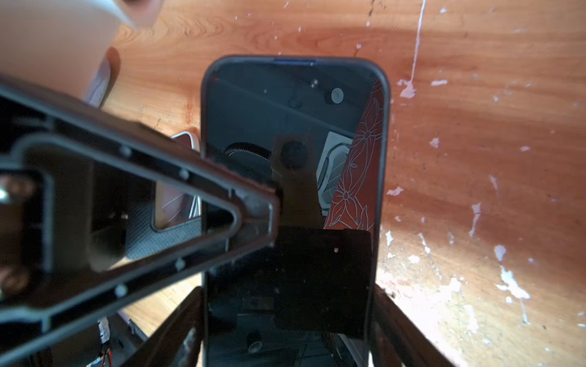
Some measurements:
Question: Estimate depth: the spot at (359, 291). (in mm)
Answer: Its depth is about 85 millimetres.

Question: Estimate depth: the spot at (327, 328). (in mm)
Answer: Its depth is about 86 millimetres.

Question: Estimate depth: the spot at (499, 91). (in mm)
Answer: Its depth is about 143 millimetres.

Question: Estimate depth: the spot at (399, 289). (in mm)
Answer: Its depth is about 161 millimetres.

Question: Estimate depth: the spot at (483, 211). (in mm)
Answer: Its depth is about 143 millimetres.

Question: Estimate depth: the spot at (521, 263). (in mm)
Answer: Its depth is about 135 millimetres.

